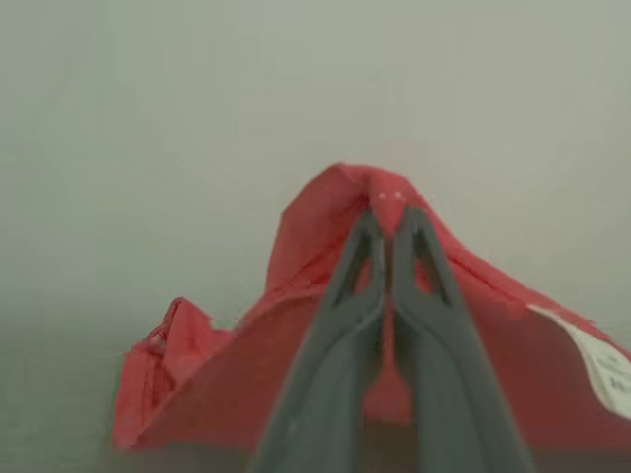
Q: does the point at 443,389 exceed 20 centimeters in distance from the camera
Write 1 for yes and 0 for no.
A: 0
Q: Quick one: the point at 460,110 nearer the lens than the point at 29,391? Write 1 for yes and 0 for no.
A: 0
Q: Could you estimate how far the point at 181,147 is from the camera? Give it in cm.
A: roughly 41.0 centimeters
